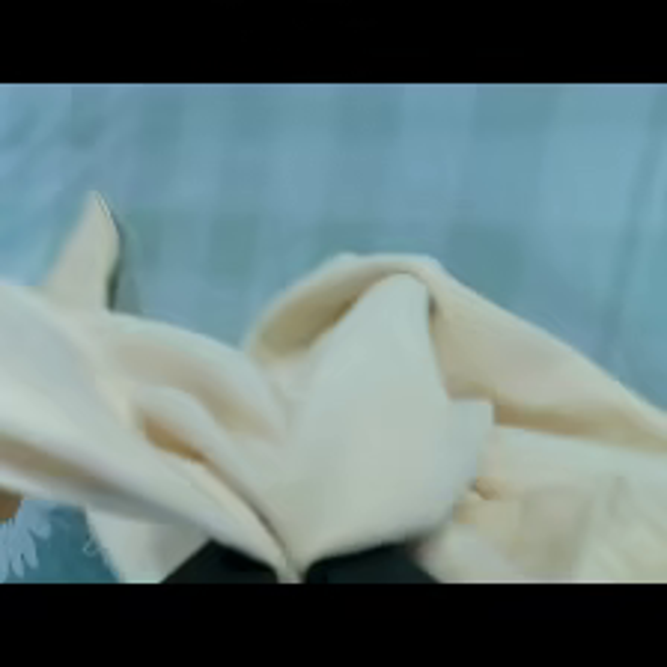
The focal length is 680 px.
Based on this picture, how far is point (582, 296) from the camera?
289 mm

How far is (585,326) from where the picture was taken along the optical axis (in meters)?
0.287

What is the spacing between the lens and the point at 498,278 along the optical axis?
0.307m

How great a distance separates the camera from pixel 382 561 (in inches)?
5.55

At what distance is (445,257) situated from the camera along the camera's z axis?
321 mm

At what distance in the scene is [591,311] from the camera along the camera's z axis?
28.7 centimetres

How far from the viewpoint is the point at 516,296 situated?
0.303m

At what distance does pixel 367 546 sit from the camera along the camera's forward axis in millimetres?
148
